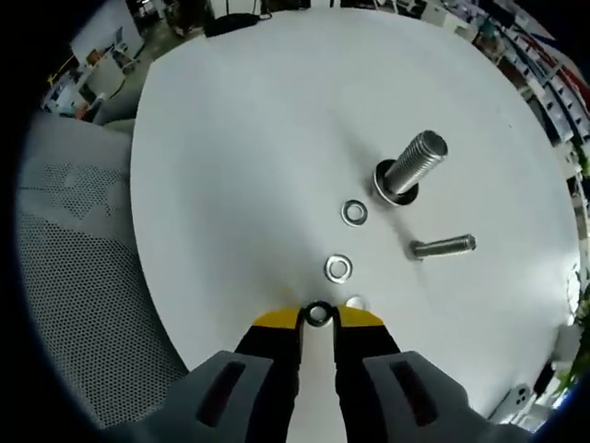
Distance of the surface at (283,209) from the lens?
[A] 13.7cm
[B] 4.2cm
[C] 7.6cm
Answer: [A]
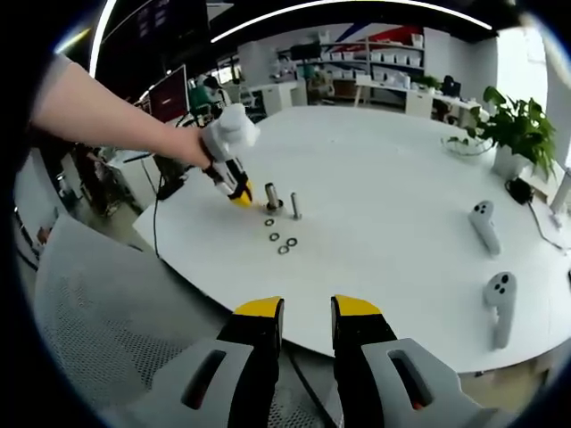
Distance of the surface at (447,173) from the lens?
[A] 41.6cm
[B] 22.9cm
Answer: [A]
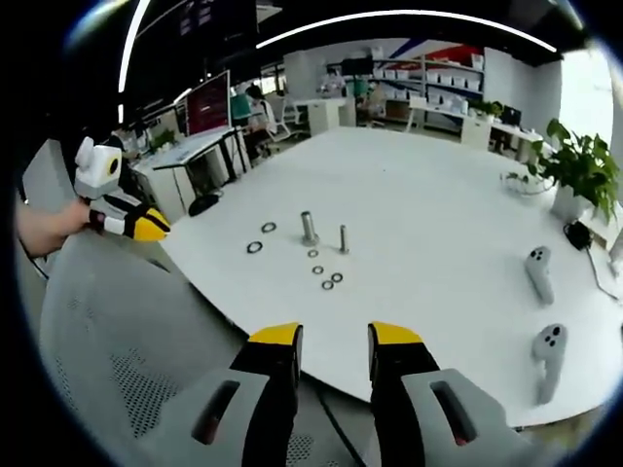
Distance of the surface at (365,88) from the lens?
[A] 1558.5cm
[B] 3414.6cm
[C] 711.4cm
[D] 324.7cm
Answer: [D]
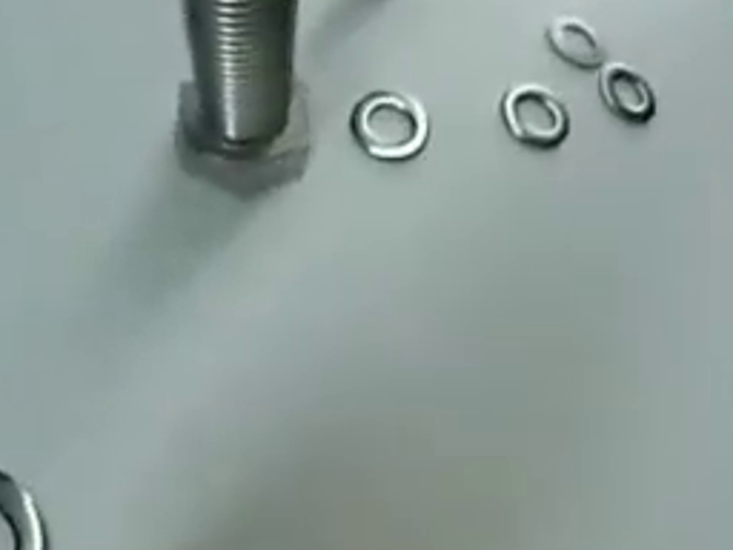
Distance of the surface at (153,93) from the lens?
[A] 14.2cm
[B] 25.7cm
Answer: [A]
